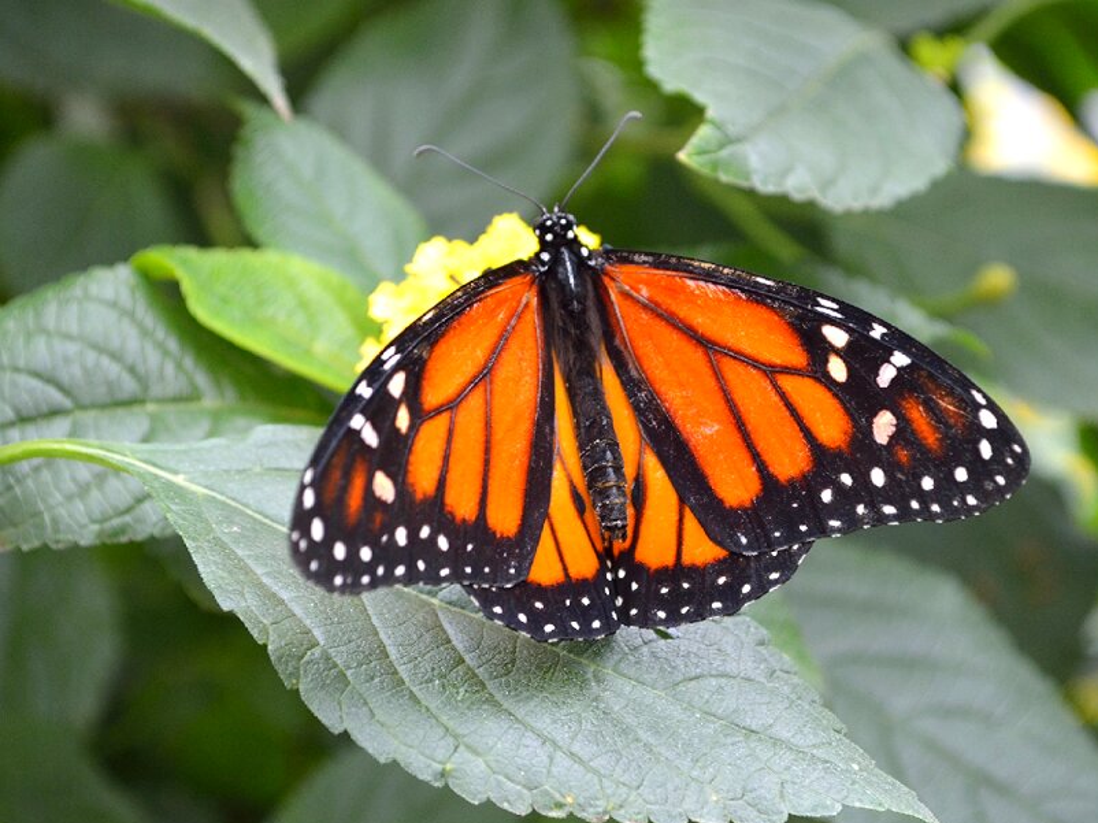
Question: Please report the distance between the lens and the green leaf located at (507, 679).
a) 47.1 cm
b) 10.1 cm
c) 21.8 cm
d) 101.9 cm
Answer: c)

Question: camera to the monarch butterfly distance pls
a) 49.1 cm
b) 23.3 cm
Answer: b)

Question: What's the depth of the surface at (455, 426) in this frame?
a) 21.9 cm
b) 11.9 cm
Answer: a)

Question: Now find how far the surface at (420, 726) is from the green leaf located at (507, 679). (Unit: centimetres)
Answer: 1.2 cm

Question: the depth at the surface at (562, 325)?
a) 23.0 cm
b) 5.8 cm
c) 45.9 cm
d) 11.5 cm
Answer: a)

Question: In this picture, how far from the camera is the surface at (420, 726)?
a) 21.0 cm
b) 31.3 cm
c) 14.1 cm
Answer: a)

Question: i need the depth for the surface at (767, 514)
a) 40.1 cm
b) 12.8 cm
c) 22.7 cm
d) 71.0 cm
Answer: c)

